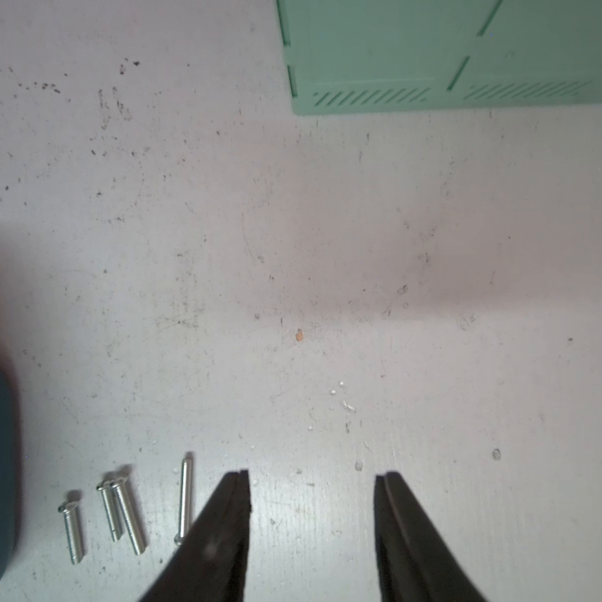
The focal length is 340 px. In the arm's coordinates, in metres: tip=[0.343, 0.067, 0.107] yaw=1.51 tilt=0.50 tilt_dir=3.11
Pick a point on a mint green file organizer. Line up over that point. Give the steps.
Mint green file organizer: pixel (531, 51)
Going straight down, the gripper lands at: (323, 401)
Gap right in the image ≈ 0.092 m
Gap up in the image ≈ 0.157 m
Image right, in the arm's axes = (cos(yaw), sin(yaw)) = (cos(1.51), sin(1.51)) = (0.061, 0.998)
Image up, in the arm's axes = (-sin(yaw), cos(yaw)) = (-0.998, 0.061)
Move = gap right * image right + gap up * image up = 0.092 * (0.061, 0.998) + 0.157 * (-0.998, 0.061) = (-0.151, 0.101) m
Target = tip + move = (0.343, 0.067) + (-0.151, 0.101) = (0.192, 0.168) m
Distance to move = sqrt((-0.151)^2 + 0.101^2) = 0.182 m
Lined up before the move (within 0.02 m)? 0.182 >= 0.02, so no
